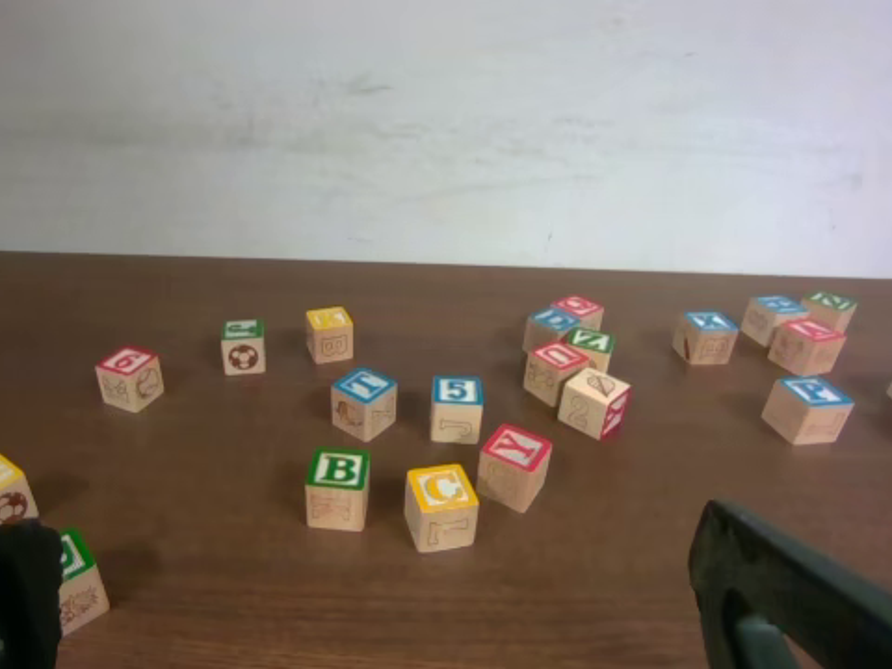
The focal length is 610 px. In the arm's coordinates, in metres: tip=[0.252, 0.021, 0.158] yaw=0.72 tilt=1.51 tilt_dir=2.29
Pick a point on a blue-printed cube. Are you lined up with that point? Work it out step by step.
Blue-printed cube: pixel (809, 407)
Spot straight below the gripper: below the picture
Offset right in the picture: about 0.278 m
Offset up in the picture: about 0.229 m
Picture right, in the arm's axes = (cos(yaw), sin(yaw)) = (cos(0.72), sin(0.72)) = (0.752, 0.659)
Picture up, in the arm's axes = (-sin(yaw), cos(yaw)) = (-0.659, 0.752)
Move = offset right * picture right + offset up * picture up = 0.278 * (0.752, 0.659) + 0.229 * (-0.659, 0.752) = (0.058, 0.355) m
New position = tip + move = (0.252, 0.021) + (0.058, 0.355) = (0.310, 0.376) m
Distance to move = sqrt(0.058^2 + 0.355^2) = 0.360 m
Lined up (within 0.02 m)? 0.360 >= 0.02, so no
